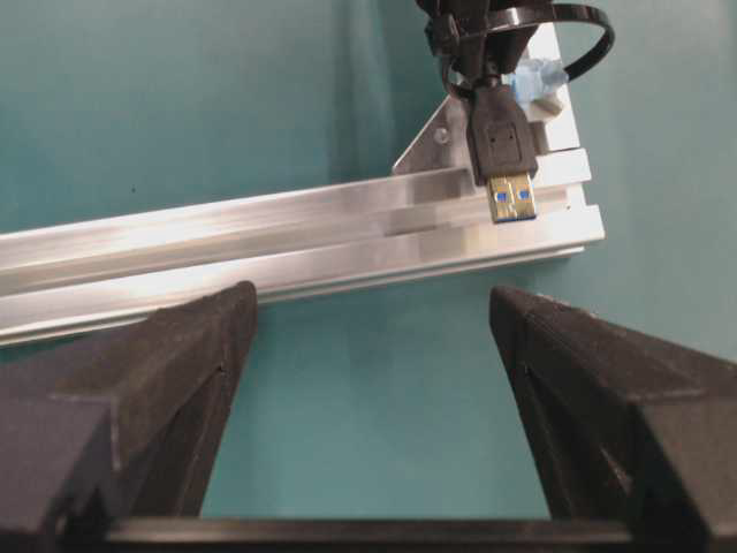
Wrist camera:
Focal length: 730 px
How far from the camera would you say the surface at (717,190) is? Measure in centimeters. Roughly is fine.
Maybe 26 centimeters.
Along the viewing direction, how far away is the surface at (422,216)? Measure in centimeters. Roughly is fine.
That's 22 centimeters.
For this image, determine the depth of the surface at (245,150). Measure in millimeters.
251 millimeters.
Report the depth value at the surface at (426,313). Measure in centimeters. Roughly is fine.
About 25 centimeters.
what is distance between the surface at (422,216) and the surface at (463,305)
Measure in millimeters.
Looks like 41 millimeters.
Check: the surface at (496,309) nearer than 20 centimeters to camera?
yes
